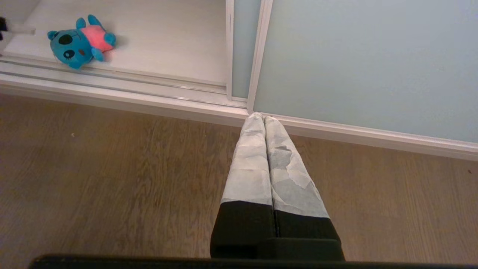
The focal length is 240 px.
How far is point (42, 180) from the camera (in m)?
0.660
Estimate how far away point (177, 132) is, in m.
0.742
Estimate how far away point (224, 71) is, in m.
0.746
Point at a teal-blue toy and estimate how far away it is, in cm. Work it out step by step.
Location: (78, 44)
Endpoints: (55, 55), (107, 32)
Apparent size = √((107 − 55)² + (55 − 32)²) = 57 px
True size ≈ 15.5 cm
Distance from the camera = focal length × true size / apparent size = 240 × 15.5 / 57 = 65.3 cm
